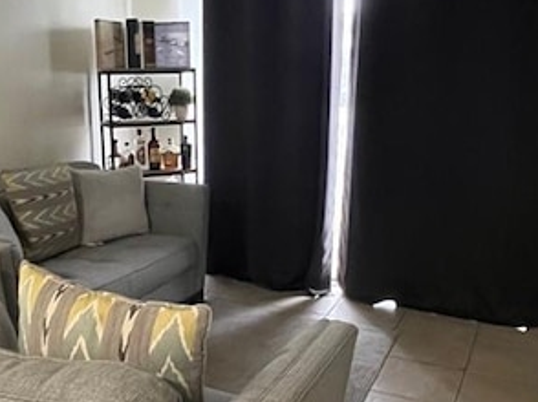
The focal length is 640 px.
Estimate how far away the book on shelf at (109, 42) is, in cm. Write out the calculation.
Edges: (109, 20), (111, 71)
Real size ≈ 29.3 cm
Size in the image = √((111 - 109)² + (71 - 20)²) = 51 px
Distance from the camera = focal length × real size / size in the image = 640 × 29.3 / 51 = 367.7 cm
